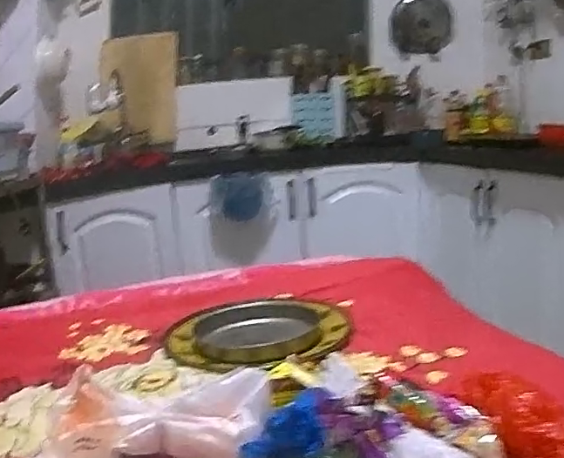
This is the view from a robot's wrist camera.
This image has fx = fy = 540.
Depth of the surface at (247, 348) from the viewer? Give it in feet. Format: JSON
Answer:
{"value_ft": 1.6}
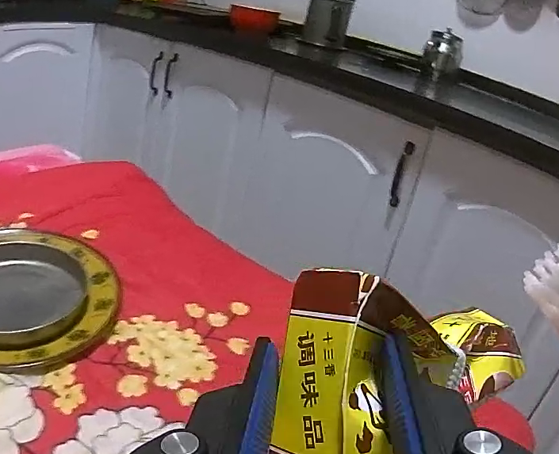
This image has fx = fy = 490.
Depth of the surface at (335, 20) from the viewer? Give it in feet. Format: JSON
Answer:
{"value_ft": 4.1}
